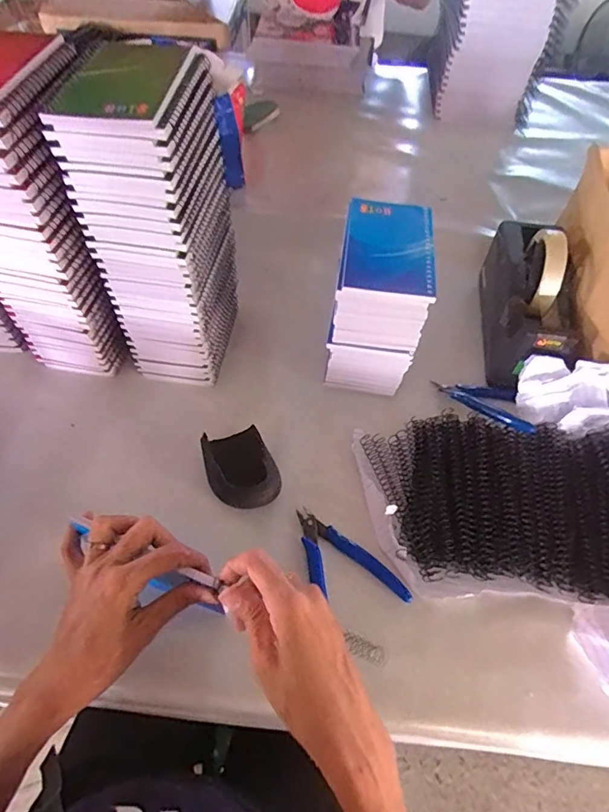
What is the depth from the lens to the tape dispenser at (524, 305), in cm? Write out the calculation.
Opposite edges: (501, 222), (515, 388)
Physical span parallel to the image plane ≈ 19.7 cm
Span in the image = √((515 − 501)² + (388 − 222)²) = 167 px
Focal length ≈ 480 px
Distance from the camera = focal length × physical span / span in the image = 480 × 19.7 / 167 = 56.6 cm
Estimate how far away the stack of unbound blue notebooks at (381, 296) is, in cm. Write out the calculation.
Opposite edges: (399, 204), (370, 393)
Physical span parallel to the image plane ≈ 20.4 cm
Span in the image = √((399 − 370)² + (393 − 204)²) = 191 px
Distance from the camera = focal length × physical span / span in the image = 480 × 20.4 / 191 = 51.3 cm
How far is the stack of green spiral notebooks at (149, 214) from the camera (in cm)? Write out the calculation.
Opposite edges: (118, 41), (168, 381)
Physical span parallel to the image plane ≈ 33.1 cm
Span in the image = √((168 − 118)² + (381 − 41)²) = 344 px
Distance from the camera = focal length × physical span / span in the image = 480 × 33.1 / 344 = 46.2 cm
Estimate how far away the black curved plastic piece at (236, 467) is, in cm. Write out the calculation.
Opposite edges: (237, 433), (253, 509)
Physical span parallel to the image plane ≈ 7.8 cm
Span in the image = √((253 − 237)² + (509 − 433)²) = 78 px
Distance from the camera = focal length × physical span / span in the image = 480 × 7.8 / 78 = 48.0 cm
